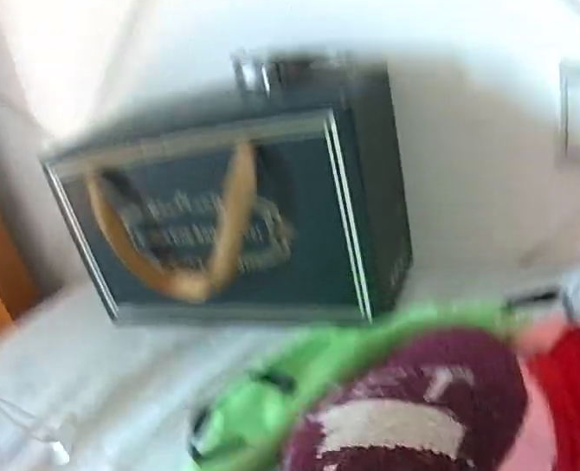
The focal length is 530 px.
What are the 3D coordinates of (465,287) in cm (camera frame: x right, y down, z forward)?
(14.7, 4.1, 43.4)

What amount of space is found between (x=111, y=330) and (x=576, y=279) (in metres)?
0.440

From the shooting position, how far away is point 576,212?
398 millimetres

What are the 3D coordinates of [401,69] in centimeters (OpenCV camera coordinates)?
(8.3, -13.5, 40.5)

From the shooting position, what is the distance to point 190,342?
0.457 metres

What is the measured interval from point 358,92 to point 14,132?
0.435m

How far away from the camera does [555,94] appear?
362 millimetres

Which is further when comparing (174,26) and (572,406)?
(174,26)

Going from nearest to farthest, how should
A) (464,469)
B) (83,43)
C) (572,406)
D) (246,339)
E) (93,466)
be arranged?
(464,469) → (572,406) → (93,466) → (246,339) → (83,43)

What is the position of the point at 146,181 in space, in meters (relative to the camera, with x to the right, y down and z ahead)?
(-0.107, -0.044, 0.395)

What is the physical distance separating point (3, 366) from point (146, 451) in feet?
0.881

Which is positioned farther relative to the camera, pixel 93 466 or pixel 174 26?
pixel 174 26

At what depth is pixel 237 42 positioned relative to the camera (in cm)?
44.4

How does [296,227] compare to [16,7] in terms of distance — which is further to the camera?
[16,7]

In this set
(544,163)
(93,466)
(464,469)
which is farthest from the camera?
(544,163)

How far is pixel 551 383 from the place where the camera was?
0.172 m

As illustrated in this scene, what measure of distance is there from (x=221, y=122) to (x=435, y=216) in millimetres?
203

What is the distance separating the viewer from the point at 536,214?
414 mm

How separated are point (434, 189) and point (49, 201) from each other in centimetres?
44.9

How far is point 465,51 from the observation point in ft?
1.242

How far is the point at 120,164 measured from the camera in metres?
0.400

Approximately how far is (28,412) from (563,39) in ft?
1.767

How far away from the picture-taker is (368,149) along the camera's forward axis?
0.376m
